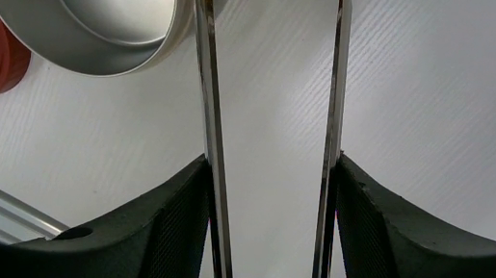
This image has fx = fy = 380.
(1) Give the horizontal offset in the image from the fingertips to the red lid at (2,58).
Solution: left by 19.4 cm
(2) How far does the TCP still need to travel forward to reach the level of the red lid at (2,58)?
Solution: 11.8 cm
